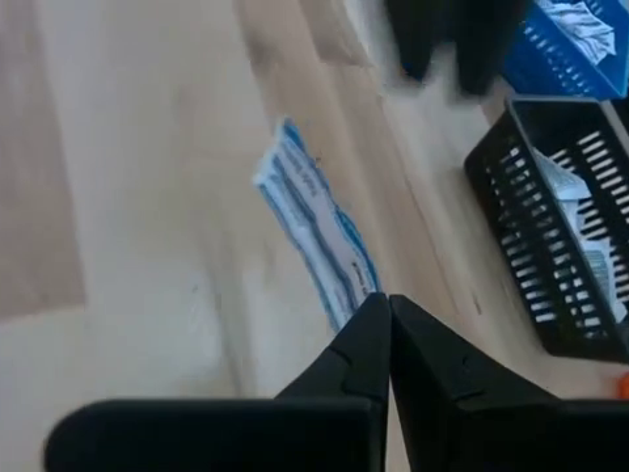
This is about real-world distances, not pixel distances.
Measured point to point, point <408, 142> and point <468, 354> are 19.8 centimetres apart.
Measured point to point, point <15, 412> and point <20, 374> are 1.1 centimetres apart.
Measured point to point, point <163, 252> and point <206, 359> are 4.4 centimetres apart.
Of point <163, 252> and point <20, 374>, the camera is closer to point <20, 374>.
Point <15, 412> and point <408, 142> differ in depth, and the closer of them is point <15, 412>.
